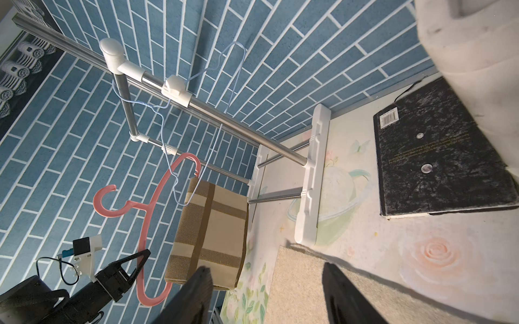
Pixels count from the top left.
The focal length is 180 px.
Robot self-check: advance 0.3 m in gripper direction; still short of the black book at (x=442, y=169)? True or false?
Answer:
false
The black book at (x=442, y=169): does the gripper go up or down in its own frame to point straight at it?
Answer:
Move down.
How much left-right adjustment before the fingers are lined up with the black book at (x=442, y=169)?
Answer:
Estimate: 0.266 m right.
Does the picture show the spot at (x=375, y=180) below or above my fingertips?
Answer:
In the picture, the spot at (x=375, y=180) is above the fingertips.
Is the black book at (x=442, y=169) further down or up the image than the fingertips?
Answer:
In the image, the black book at (x=442, y=169) appears further up.
